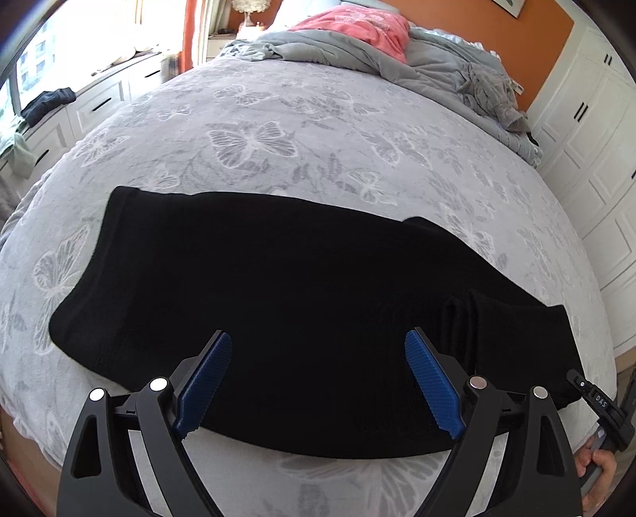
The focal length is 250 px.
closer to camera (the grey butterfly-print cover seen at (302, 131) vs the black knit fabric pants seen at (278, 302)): The black knit fabric pants
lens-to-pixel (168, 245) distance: 17.5 centimetres
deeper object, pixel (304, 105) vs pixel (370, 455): Pixel (304, 105)
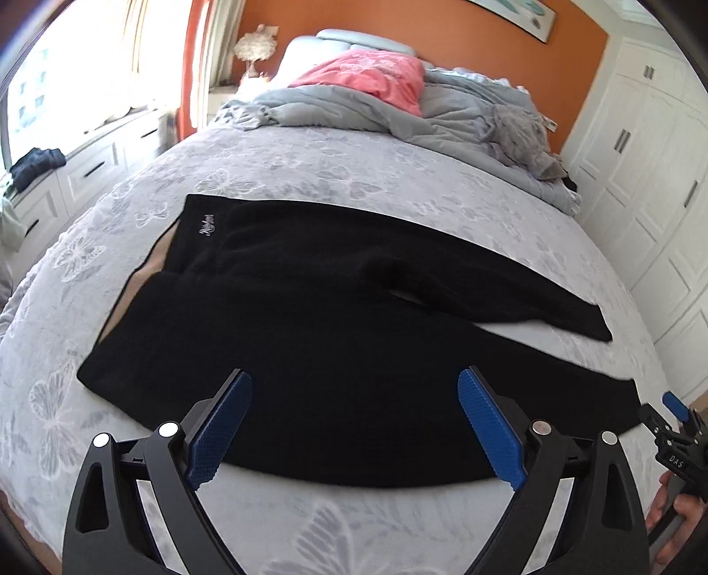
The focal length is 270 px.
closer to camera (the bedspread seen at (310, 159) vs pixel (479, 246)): Pixel (479, 246)
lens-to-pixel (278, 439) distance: 19.7 centimetres
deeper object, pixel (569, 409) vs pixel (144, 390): Pixel (569, 409)
